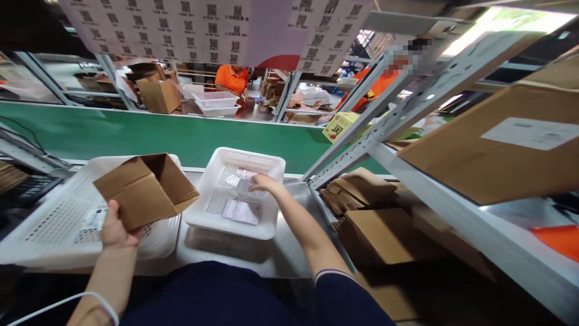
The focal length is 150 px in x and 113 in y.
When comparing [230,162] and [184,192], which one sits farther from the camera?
[230,162]

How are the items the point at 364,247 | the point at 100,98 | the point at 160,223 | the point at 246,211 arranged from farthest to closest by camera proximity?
the point at 100,98
the point at 364,247
the point at 246,211
the point at 160,223

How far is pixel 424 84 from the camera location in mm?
523

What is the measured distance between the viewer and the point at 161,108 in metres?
1.089

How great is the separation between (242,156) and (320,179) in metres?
0.473

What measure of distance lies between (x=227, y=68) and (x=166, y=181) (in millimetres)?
1805

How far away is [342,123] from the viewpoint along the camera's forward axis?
1.441m

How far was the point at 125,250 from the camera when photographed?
19.2 centimetres

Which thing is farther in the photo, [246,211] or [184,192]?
[246,211]

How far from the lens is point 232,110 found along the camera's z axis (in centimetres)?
138.6

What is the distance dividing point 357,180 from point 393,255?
0.347 meters

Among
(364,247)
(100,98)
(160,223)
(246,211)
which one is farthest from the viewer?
(100,98)

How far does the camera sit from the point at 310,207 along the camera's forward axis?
887 millimetres

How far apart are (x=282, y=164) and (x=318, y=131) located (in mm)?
1087

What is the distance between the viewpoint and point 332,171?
827 millimetres

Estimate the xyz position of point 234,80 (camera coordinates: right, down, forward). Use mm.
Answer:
(-594, -1223, 1501)

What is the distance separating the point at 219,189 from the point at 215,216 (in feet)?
0.471

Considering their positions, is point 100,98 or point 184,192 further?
point 100,98

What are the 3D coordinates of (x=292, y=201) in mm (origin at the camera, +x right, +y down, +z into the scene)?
(3, 139, 422)

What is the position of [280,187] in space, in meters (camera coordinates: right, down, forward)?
(-0.031, 0.097, 0.455)

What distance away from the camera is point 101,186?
18.5 centimetres

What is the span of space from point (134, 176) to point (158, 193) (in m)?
0.065

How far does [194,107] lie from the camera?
1536mm
